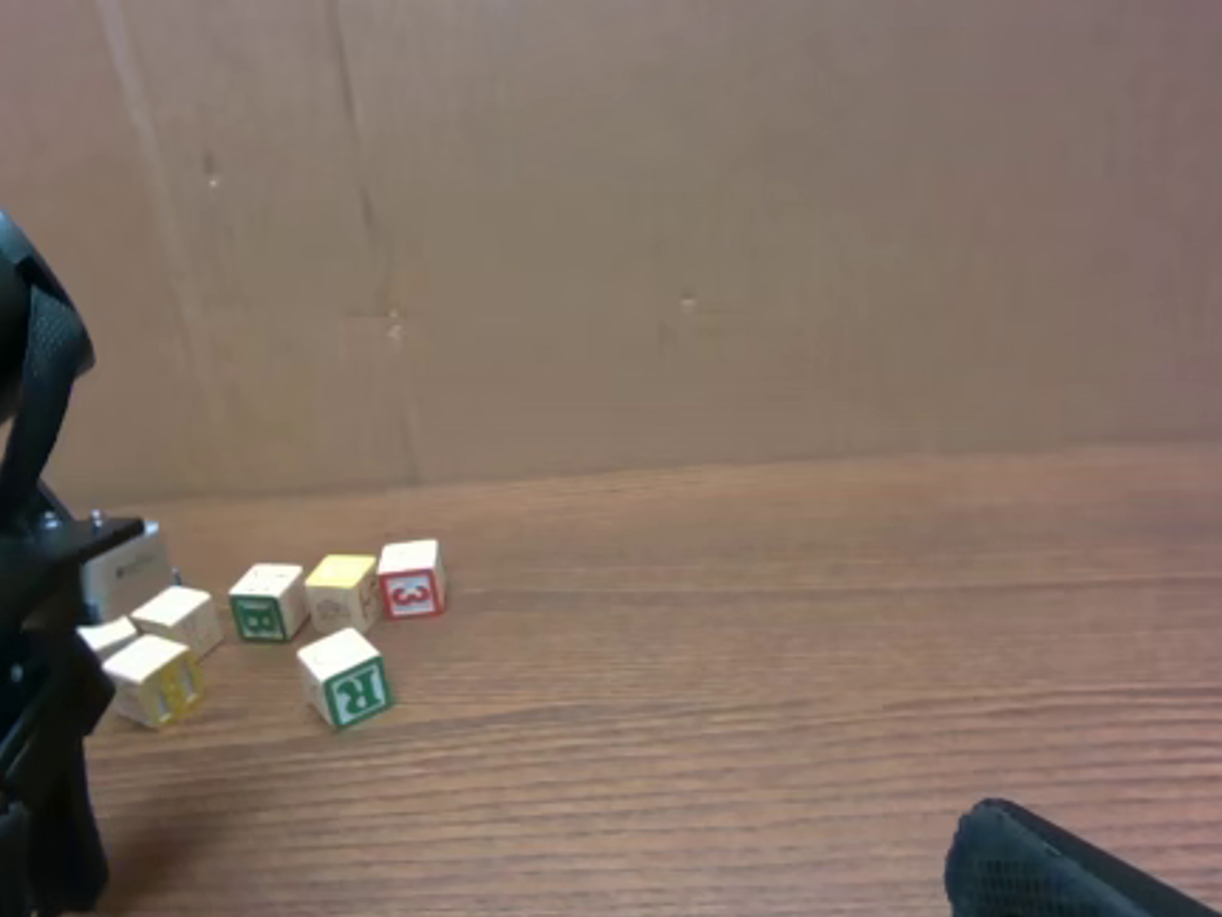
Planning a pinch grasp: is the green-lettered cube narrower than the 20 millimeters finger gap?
No.
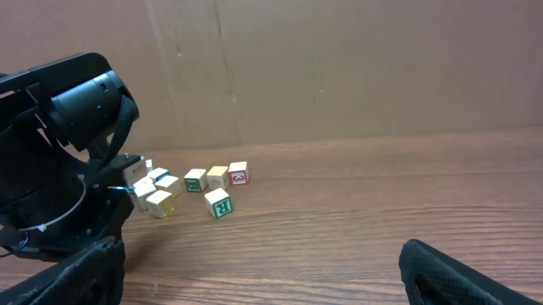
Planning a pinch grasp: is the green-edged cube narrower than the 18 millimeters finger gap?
No.
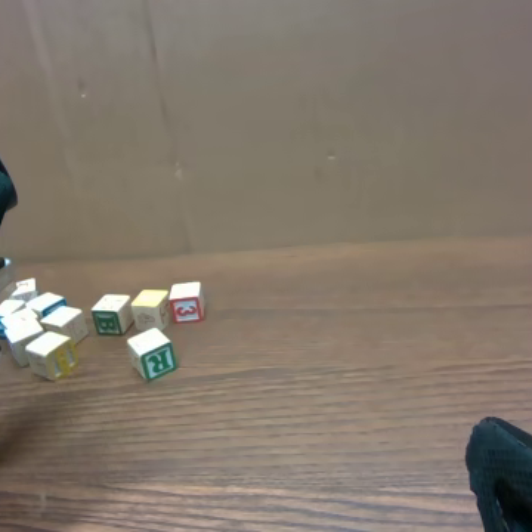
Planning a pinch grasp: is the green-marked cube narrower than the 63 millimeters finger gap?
Yes.
